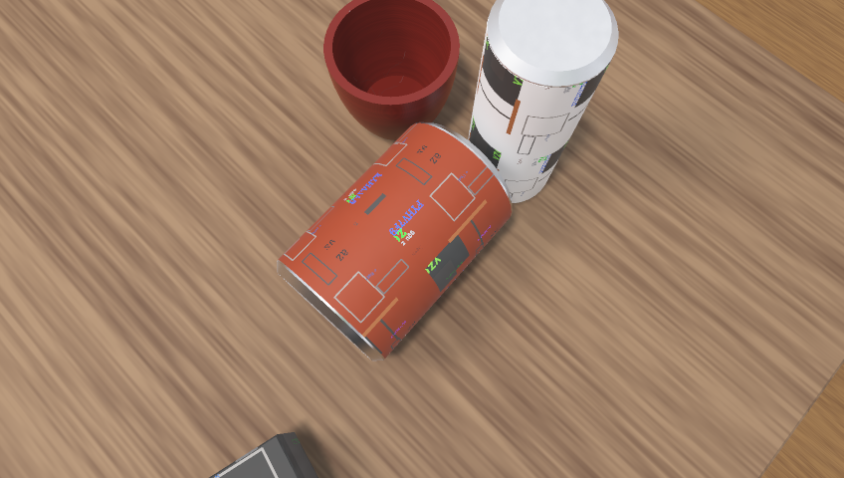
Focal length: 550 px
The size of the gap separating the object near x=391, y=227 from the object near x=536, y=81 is 0.7 cm.
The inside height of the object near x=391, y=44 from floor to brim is 6.0 cm.
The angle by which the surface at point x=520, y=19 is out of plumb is 90 deg.
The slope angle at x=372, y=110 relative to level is 88 deg.
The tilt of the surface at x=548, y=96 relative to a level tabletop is 90 deg.
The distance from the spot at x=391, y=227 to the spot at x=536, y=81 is 9.1 cm.
